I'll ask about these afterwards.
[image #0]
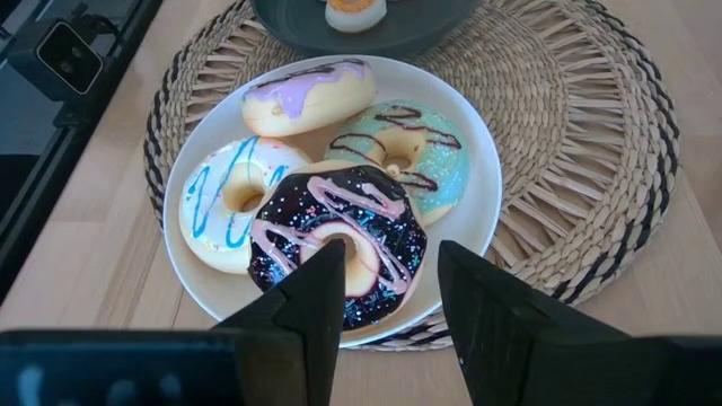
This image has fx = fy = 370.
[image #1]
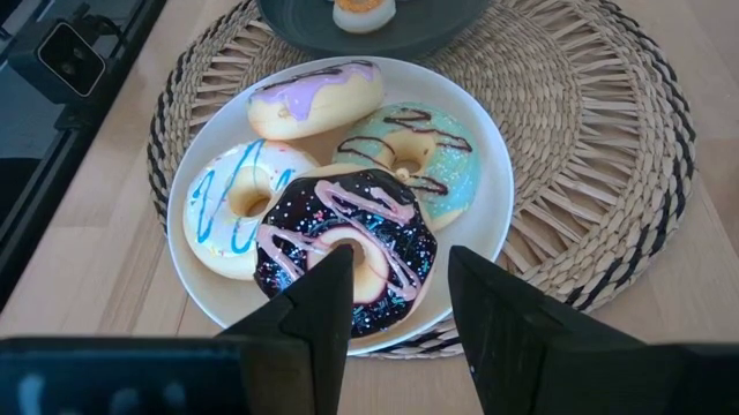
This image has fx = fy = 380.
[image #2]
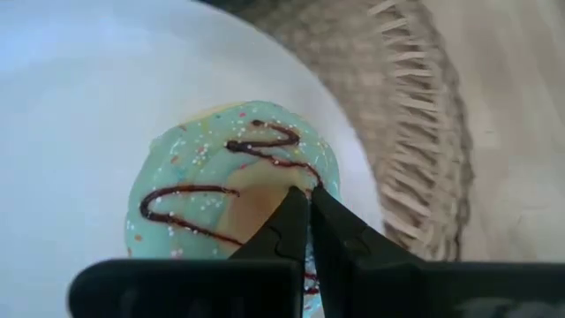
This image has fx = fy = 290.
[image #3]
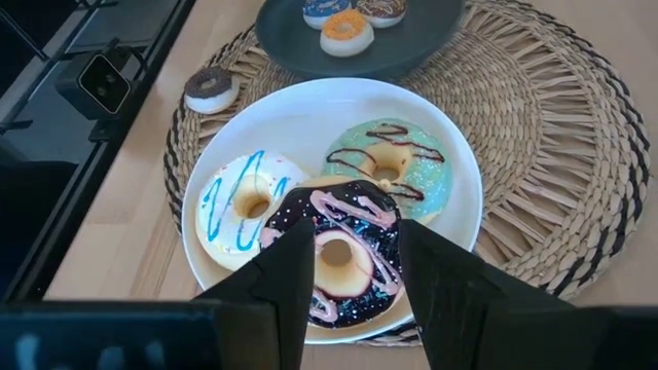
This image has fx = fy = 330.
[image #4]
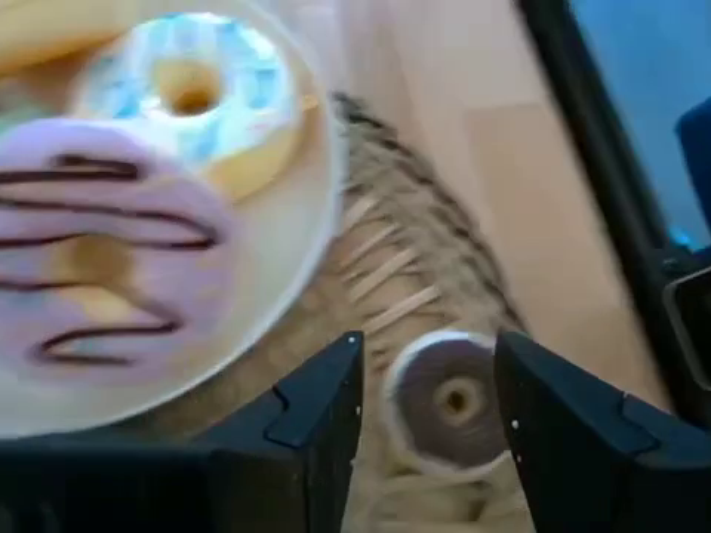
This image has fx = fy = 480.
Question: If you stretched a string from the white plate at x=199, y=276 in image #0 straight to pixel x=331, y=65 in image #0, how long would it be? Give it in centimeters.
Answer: 13.4 centimetres

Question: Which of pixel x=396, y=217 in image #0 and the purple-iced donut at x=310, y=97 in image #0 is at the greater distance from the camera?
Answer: The purple-iced donut at x=310, y=97 in image #0

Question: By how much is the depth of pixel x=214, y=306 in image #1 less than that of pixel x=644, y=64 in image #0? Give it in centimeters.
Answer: 8.0 centimetres

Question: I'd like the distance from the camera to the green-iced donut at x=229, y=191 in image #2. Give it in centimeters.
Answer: 10.1 centimetres

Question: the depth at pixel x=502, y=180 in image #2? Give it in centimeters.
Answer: 21.3 centimetres

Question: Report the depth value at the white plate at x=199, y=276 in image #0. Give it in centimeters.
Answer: 18.7 centimetres

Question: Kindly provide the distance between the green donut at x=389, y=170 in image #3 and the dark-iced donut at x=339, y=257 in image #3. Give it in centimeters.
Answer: 7.7 centimetres

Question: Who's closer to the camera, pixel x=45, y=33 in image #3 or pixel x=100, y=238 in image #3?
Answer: Pixel x=100, y=238 in image #3

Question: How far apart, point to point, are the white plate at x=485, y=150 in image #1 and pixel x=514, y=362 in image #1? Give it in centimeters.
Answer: 16.0 centimetres

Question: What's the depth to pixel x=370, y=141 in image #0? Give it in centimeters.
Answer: 20.7 centimetres

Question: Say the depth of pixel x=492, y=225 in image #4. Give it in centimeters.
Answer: 20.9 centimetres

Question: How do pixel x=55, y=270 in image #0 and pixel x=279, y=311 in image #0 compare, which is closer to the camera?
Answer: Pixel x=279, y=311 in image #0

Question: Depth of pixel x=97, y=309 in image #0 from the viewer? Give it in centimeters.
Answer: 21.5 centimetres

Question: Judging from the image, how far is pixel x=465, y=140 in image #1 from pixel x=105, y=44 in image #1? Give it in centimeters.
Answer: 32.7 centimetres

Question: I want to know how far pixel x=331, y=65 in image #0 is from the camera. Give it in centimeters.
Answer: 20.7 centimetres

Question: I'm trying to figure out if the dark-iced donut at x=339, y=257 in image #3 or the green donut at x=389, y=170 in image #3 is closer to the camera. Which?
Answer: The dark-iced donut

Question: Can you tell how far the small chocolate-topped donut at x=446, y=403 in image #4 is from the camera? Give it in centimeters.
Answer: 15.9 centimetres

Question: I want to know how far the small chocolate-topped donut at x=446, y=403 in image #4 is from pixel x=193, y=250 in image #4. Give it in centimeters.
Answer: 9.5 centimetres

